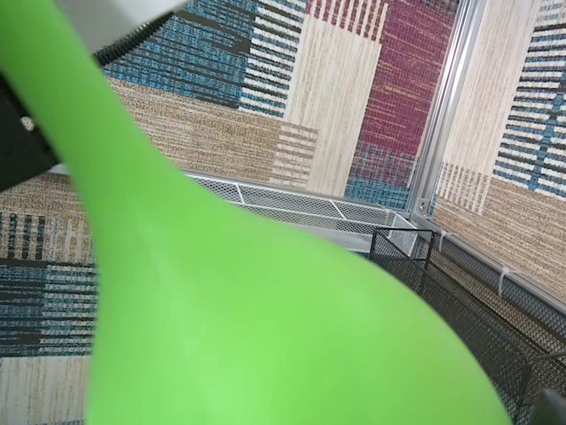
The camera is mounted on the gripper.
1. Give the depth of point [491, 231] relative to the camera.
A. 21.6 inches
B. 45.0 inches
A
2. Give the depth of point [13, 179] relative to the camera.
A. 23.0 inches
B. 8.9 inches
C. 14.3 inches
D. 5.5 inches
D
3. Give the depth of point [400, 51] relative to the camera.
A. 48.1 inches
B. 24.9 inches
B
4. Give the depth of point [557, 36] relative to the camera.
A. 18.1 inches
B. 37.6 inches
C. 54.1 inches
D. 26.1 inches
A
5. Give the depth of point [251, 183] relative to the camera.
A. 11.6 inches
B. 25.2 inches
B
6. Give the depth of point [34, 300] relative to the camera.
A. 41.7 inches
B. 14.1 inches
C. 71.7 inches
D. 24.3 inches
D
